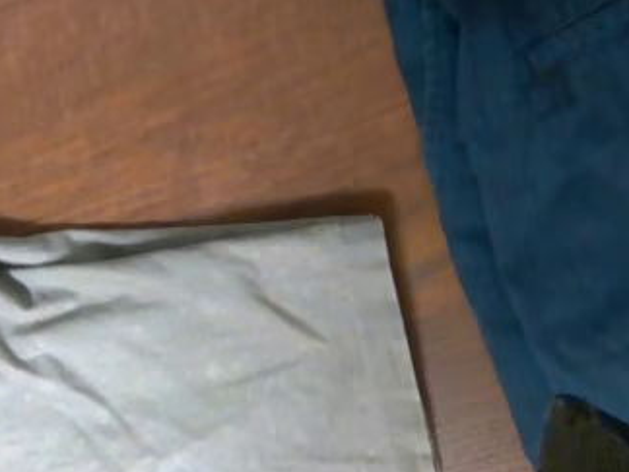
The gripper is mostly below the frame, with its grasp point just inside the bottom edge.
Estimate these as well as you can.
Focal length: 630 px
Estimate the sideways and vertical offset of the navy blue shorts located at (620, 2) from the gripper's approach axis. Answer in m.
0.145 m right, then 0.049 m up

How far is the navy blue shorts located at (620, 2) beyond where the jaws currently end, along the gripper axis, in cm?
approximately 17.1 cm

